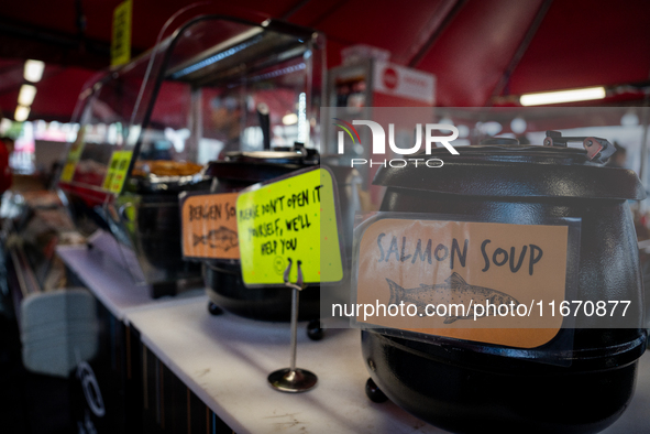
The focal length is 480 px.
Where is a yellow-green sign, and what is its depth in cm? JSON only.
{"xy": [289, 230], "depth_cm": 63.8}
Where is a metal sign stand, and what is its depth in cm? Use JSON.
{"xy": [293, 372], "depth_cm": 64.6}
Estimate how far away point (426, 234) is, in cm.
48.2
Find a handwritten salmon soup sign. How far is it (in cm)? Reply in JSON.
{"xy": [462, 280], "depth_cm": 47.2}
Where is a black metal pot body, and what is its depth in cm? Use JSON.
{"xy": [232, 272], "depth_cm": 77.9}
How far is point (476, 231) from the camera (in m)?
0.46
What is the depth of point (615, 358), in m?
0.46
